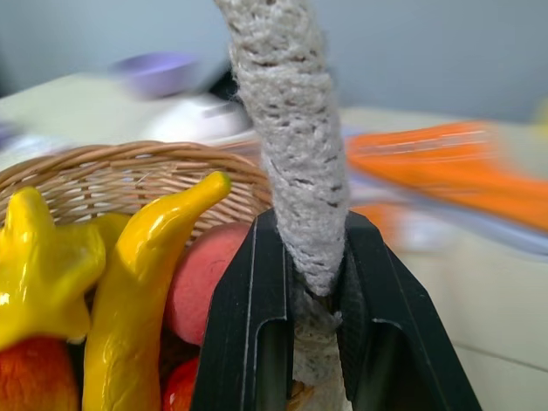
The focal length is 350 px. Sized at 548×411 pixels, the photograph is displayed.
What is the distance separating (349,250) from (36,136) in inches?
22.97

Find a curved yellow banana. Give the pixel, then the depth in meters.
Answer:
[139, 291], 0.145 meters

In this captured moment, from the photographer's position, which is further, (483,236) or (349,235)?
(483,236)

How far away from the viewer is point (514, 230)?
0.277 meters

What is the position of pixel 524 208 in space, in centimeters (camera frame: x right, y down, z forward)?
(19.2, 0.3, 26.3)

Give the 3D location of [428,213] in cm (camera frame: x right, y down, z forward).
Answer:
(12.9, 0.7, 28.8)

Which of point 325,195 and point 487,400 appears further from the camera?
point 487,400

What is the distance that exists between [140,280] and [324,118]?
0.118 meters

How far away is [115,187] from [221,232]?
3.60 inches

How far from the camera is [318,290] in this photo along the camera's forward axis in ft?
0.230

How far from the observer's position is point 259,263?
0.212 feet

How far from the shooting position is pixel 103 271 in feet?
0.466

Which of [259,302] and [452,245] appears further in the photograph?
[452,245]

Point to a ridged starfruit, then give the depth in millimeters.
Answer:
[39, 270], 121 millimeters

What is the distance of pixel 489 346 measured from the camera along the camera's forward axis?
0.214 m

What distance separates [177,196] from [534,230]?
29.0 centimetres

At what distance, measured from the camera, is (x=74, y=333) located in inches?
5.02

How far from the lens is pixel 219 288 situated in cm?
6.1

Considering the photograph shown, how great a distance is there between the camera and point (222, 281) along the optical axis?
0.203ft
